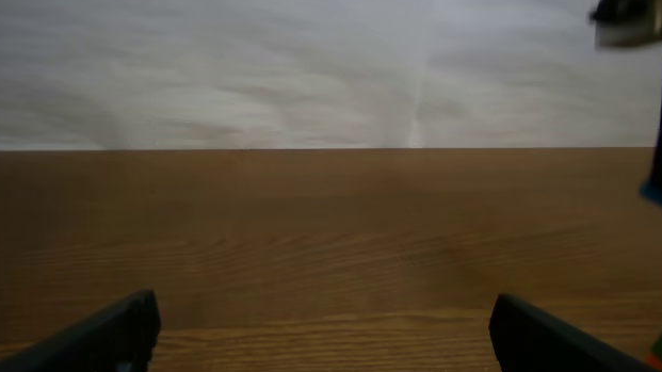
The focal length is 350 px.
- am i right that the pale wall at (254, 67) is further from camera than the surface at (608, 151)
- No
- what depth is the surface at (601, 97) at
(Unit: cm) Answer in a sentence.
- The depth of the surface at (601, 97) is 69.4 cm.
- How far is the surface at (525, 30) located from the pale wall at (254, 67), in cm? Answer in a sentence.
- The pale wall at (254, 67) lies at a distance from the surface at (525, 30) of about 46.9 cm.
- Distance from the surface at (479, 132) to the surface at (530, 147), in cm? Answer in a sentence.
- The 3D distance between the surface at (530, 147) and the surface at (479, 132) comes to 12.9 cm.
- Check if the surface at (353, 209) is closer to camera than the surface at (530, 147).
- Yes
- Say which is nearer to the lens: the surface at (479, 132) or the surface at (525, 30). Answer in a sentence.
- For the surface at (479, 132) versus the surface at (525, 30), closer to the camera is the surface at (525, 30).
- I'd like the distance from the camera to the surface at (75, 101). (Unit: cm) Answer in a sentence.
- The photo places the surface at (75, 101) at a depth of 54.6 cm.
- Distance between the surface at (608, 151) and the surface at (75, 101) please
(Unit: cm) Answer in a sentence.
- The Euclidean distance from the surface at (608, 151) to the surface at (75, 101) measures 101.4 cm.
